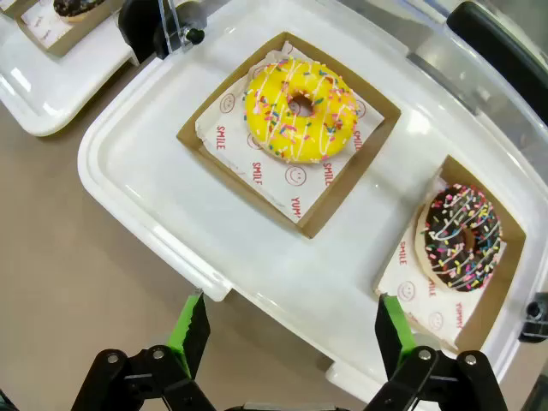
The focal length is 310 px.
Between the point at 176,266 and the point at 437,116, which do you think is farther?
the point at 437,116

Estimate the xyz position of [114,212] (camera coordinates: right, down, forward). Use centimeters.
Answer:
(-12.4, -0.1, 21.8)

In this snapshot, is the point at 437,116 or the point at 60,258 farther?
the point at 437,116

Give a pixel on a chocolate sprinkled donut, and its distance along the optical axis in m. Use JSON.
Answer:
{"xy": [462, 235], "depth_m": 0.228}

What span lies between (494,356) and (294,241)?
24.6 cm

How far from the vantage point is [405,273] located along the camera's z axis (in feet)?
0.833

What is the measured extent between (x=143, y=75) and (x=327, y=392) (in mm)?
322

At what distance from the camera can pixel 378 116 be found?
0.858 feet

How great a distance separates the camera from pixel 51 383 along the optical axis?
0.686ft

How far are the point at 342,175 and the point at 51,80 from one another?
314 millimetres

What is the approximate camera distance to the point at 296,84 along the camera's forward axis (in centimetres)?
23.9

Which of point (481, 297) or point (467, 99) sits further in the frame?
point (467, 99)

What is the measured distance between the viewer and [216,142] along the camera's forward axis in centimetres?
24.9

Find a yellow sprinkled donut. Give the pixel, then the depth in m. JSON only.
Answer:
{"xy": [300, 110], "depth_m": 0.254}

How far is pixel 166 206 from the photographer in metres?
0.241

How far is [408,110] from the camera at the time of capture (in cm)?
28.4

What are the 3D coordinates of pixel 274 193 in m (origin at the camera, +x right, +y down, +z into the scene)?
(0.000, -0.016, 0.253)

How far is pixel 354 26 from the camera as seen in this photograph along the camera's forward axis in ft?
0.954

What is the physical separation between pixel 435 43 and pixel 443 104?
70 mm
